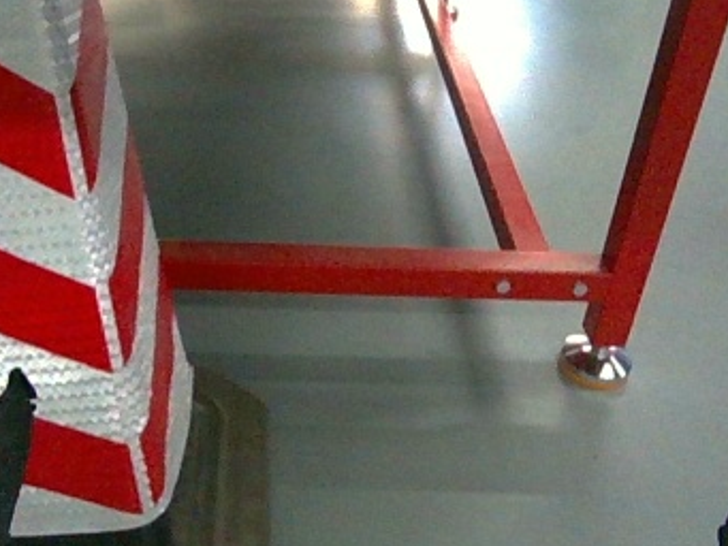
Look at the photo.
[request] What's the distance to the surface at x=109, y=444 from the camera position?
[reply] It's roughly 60.2 cm from the lens.
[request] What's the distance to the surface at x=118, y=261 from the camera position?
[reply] It's roughly 56.4 cm from the lens.
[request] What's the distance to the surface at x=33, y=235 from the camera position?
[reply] It's roughly 51.9 cm from the lens.
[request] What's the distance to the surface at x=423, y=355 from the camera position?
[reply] It's roughly 98.7 cm from the lens.
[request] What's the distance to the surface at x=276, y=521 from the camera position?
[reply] It's roughly 77.8 cm from the lens.
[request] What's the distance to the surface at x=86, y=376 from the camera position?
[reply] It's roughly 57.2 cm from the lens.
